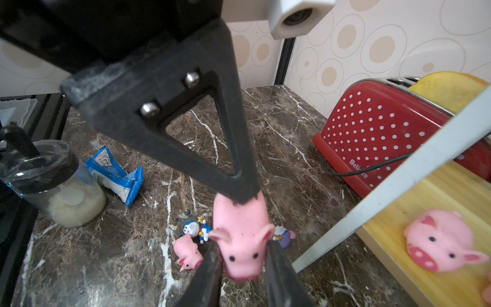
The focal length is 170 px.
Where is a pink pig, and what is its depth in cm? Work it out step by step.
Pixel: (243, 231)
Edge pixels: (211, 238), (272, 235)
Size in pixels = √((272 − 211)² + (238 − 235)²) = 61 px
Actual size ≈ 3.1 cm
Depth = focal length × actual size ÷ size in pixels = 170 × 3.1 ÷ 61 = 8.6 cm
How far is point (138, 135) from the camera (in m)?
0.067
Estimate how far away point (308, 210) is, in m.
0.332
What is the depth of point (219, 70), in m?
0.074
